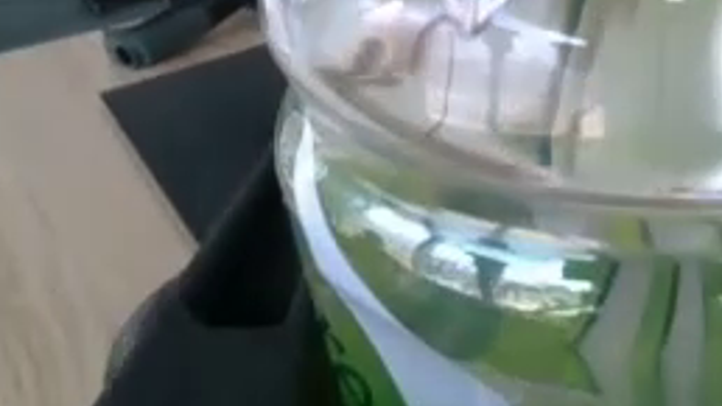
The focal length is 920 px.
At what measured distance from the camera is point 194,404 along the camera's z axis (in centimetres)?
8.1

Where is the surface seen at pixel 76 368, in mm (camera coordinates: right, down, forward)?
(-95, 56, 354)

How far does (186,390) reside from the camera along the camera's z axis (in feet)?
0.27

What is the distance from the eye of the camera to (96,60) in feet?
2.22

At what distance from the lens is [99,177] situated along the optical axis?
1.625ft

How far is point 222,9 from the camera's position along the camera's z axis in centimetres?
68.9

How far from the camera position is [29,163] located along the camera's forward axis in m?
0.53

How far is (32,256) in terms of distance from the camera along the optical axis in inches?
17.20

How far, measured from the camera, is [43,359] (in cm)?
36.2

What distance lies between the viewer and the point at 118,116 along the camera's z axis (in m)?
0.55
